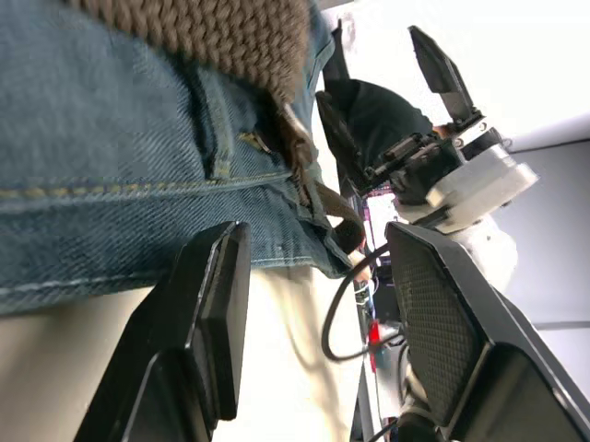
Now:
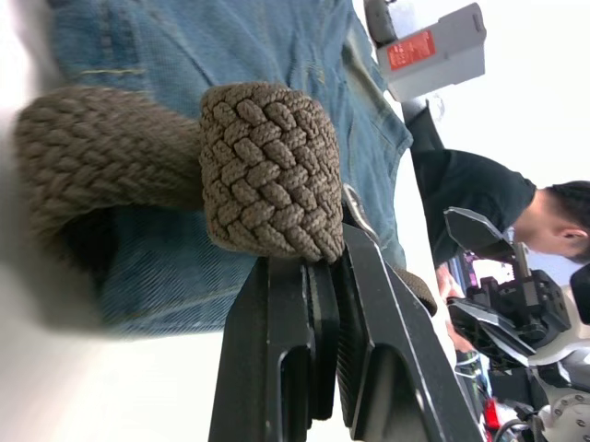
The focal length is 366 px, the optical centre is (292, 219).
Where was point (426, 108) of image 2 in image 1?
[338, 28]
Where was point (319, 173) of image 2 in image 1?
moved
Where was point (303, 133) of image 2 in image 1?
moved
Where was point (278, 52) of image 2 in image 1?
out of view
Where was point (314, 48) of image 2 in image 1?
out of view
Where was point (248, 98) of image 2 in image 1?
moved
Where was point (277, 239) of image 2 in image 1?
moved
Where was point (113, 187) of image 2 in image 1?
moved
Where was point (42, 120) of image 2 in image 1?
out of view
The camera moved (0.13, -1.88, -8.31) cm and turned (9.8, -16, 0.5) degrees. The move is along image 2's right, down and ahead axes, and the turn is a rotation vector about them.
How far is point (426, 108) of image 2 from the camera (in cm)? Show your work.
Match in image 1: (338, 28)
Lens distortion: small
Corrected for the turn = (338, 28) rotated by (-9.8, 16, -0.5) degrees = (440, 90)
Shift in y = 90 - 108 = -18 px
Pixels from centre = 90 - 219 = -129 px
Depth = (focal length · move down - pixels from centre · move ahead) / shift = (366 · (-1.88) - (-129) · (-8.31)) / (-18) = (-688.08 - 1071.99) / (-18) = -1760.07 / (-18) = 97.8 cm
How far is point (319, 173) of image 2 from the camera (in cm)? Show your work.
Match in image 1: it moved, so can't triangulate
Depth by eye ≈ 7.2 cm
